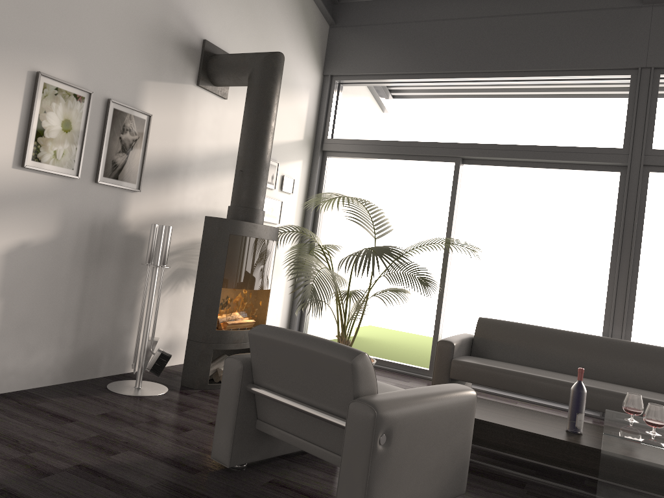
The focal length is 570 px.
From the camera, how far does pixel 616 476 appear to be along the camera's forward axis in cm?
297

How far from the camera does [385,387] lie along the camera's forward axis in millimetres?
3065

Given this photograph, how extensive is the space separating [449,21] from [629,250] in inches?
111

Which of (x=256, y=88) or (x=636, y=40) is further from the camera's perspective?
(x=636, y=40)

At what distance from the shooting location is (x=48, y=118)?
3.50 meters

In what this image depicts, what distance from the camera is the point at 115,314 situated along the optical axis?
4.14 m

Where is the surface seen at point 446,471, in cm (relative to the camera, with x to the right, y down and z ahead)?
(51, 110, 257)

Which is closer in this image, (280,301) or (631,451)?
(631,451)

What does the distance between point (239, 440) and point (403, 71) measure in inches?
174

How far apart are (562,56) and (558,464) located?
3.75m

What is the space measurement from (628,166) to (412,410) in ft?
12.2

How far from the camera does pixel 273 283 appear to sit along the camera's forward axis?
5999mm

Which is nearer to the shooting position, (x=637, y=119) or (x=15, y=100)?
(x=15, y=100)

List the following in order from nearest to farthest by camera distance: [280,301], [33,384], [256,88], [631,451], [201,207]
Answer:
1. [631,451]
2. [33,384]
3. [256,88]
4. [201,207]
5. [280,301]

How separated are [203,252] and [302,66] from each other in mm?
2747

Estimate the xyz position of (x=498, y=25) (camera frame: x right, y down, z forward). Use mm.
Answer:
(1634, -1976, 5644)

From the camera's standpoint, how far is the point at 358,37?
20.8 feet

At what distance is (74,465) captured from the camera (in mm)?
2559

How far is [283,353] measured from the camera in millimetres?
2557

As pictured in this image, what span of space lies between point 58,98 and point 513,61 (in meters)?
4.05

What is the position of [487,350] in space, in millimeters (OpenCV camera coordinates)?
(1328, 1058, 4914)

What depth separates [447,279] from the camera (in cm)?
576

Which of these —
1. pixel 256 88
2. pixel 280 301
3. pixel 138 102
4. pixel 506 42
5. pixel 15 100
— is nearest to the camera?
pixel 15 100
